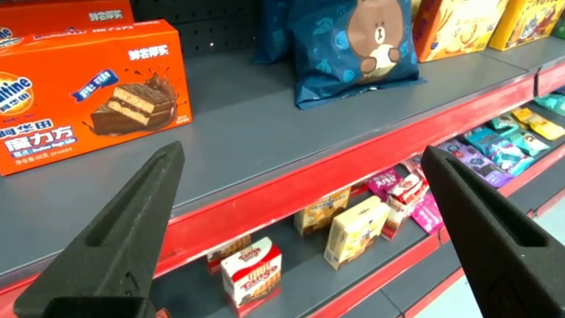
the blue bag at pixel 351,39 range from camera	38 cm
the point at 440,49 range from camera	53 cm
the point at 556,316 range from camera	6 cm
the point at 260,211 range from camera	30 cm
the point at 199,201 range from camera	27 cm
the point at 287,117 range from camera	38 cm
